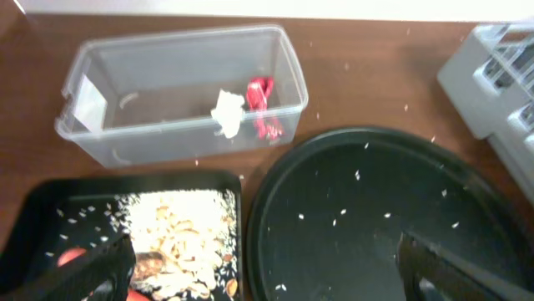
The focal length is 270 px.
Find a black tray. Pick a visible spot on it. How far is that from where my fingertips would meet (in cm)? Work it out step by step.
Where the fingertips would meet: at (264, 247), depth ≈ 9.5 cm
Black tray: at (330, 262), depth ≈ 33.7 cm
Forward = object depth - fingertip depth = 33.7 - 9.5 = 24.2 cm
Right of the fingertips ≈ 8.0 cm
Down from the fingertips ≈ 10.4 cm
Distance = √(forward² + right² + down²) = √(24.2² + 8.0² + 10.4²) = 27.5 cm
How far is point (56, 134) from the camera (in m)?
0.43
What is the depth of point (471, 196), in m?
0.39
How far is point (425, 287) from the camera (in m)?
0.08
